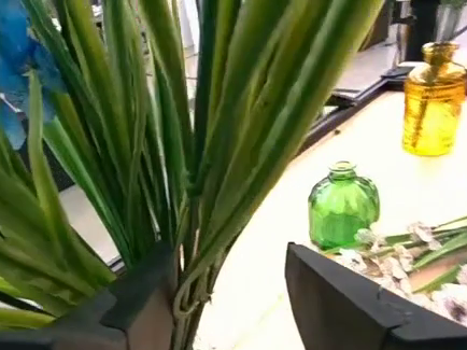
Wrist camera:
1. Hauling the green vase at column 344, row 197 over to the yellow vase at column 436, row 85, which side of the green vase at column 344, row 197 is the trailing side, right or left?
left
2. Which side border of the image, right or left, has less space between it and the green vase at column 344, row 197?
right
